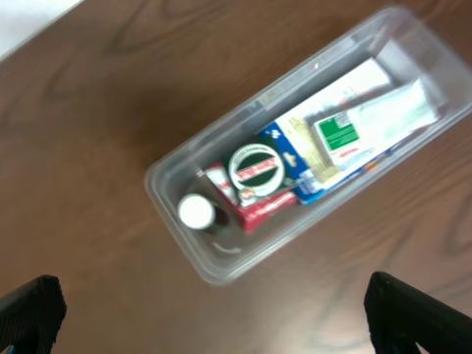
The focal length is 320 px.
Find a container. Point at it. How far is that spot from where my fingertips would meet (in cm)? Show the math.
Where the fingertips would meet: pixel (202, 290), depth ~ 9.5 cm
Container: pixel (392, 38), depth ~ 35.7 cm
Forward = object depth - fingertip depth = 35.7 - 9.5 = 26.2 cm
Right of the fingertips ~ 21.2 cm
Down from the fingertips ~ -19.0 cm
Total distance = sqrt(forward**2 + right**2 + down**2) = sqrt(26.2**2 + 21.2**2 + (-19.0)**2) = 38.7 cm
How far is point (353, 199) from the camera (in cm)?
38.6
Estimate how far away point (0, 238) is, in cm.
43.4
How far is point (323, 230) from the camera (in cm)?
38.4
